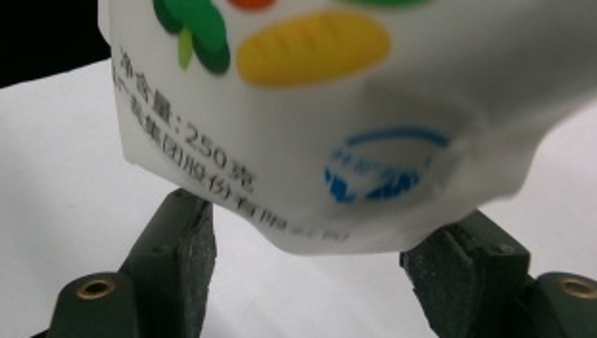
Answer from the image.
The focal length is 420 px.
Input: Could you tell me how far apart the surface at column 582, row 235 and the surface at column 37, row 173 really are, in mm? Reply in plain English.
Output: Roughly 292 mm in a straight line.
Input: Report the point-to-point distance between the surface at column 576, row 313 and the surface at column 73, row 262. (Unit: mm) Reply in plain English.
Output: About 190 mm apart.
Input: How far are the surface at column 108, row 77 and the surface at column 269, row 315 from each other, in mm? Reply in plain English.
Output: It's about 266 mm.
